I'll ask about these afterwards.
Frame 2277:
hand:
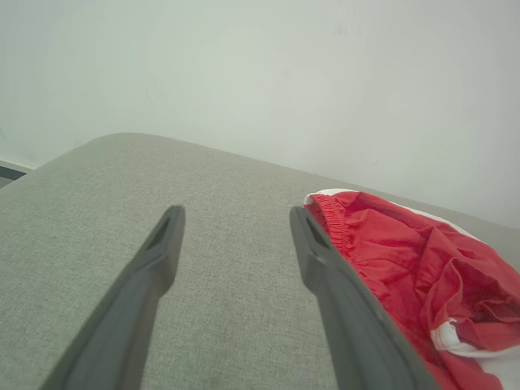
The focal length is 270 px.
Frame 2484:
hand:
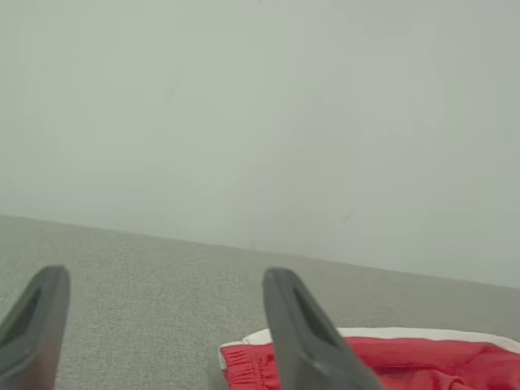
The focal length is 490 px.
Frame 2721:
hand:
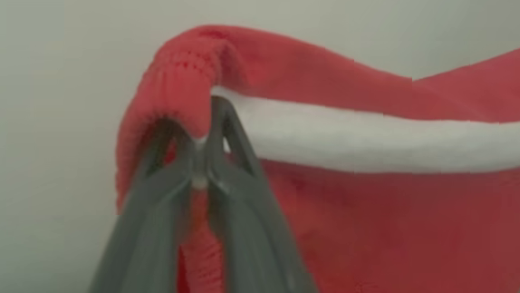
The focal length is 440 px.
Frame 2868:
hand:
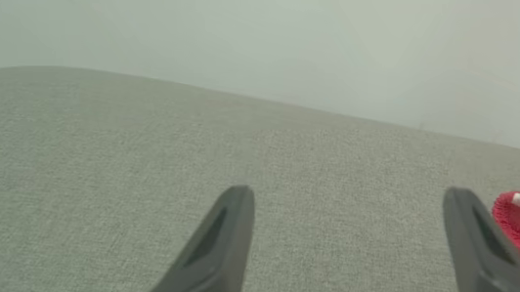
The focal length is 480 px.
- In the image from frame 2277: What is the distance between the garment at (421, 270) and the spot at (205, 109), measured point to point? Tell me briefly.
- Close to 54.9 centimeters.
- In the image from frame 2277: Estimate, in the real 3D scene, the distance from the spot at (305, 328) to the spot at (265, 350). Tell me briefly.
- Looks like 4.1 centimeters.
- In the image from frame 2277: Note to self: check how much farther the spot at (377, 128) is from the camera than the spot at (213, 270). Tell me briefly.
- Roughly 40.8 centimeters.
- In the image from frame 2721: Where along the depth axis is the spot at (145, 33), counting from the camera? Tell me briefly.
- Close to 31.9 centimeters.
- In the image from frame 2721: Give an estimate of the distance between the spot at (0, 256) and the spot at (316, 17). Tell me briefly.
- About 35.6 centimeters.
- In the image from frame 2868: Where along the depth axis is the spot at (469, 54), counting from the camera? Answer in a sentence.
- It's about 56.5 centimeters away.
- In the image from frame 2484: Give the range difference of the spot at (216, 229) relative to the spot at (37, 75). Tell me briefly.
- 10.1 centimeters, approximately.
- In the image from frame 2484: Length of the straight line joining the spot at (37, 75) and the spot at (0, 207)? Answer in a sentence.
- It's about 18.5 centimeters.
